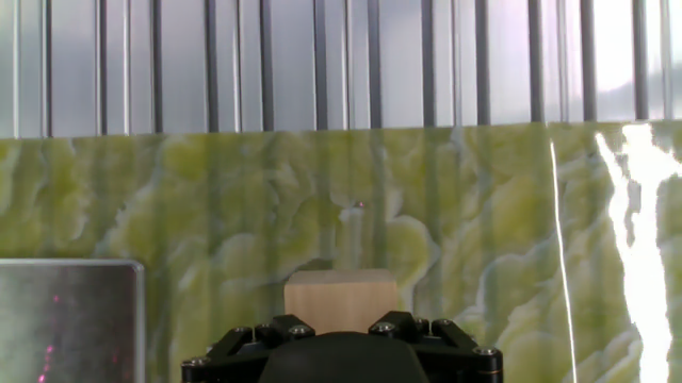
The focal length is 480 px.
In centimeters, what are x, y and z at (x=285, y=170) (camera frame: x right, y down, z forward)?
(-4.4, -2.0, 35.2)

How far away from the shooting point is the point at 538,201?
1.165 ft

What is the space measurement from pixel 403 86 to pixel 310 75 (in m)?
0.069

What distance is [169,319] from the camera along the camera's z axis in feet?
1.141

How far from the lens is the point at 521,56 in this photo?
35.9 cm

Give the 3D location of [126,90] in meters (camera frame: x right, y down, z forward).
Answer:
(-0.160, -0.078, 0.353)

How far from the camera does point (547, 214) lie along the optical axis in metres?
0.355

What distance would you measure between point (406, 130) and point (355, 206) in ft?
0.223

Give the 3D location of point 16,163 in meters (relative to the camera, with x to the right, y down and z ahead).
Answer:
(-0.237, -0.025, 0.347)

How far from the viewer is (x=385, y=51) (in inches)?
14.07

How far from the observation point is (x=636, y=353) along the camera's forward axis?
35.5 centimetres

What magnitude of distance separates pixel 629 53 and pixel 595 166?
8.9cm

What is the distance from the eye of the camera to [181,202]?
1.147 feet

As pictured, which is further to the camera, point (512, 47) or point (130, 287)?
point (512, 47)

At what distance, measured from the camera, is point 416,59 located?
1.173ft

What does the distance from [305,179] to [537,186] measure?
0.171 meters

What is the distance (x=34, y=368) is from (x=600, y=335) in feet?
1.318

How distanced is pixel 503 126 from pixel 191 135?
0.752 ft

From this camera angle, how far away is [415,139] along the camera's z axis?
355 millimetres
